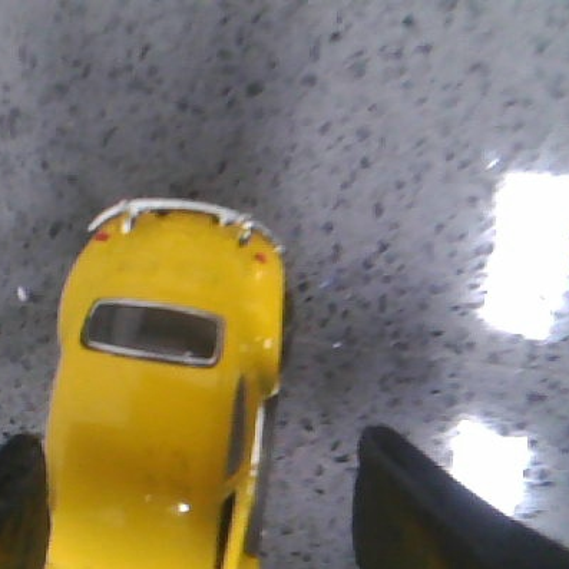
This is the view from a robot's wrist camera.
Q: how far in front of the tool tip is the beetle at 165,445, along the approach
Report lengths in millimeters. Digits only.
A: 6
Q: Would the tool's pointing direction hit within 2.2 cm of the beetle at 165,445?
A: Yes.
